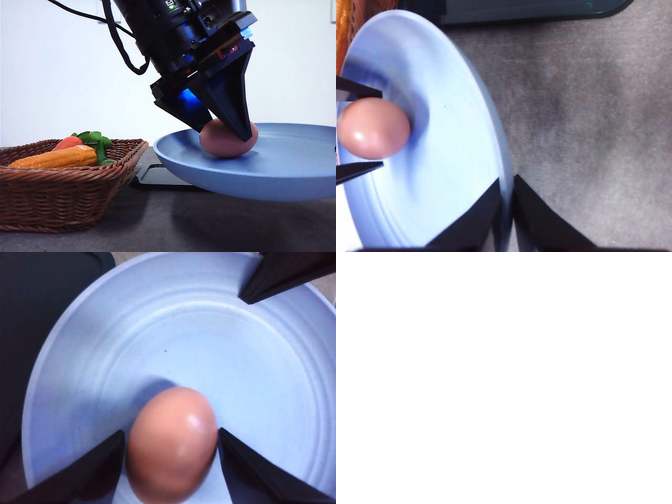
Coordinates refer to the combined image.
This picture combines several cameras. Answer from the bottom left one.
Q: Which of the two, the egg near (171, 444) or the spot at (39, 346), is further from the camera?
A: spot at (39, 346)
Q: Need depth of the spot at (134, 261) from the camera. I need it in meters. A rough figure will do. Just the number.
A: 0.13
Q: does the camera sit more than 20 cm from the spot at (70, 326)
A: no
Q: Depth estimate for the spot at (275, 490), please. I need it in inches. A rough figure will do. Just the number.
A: 3
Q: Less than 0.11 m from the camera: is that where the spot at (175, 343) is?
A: no
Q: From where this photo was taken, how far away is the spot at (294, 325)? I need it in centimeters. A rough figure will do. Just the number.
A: 16
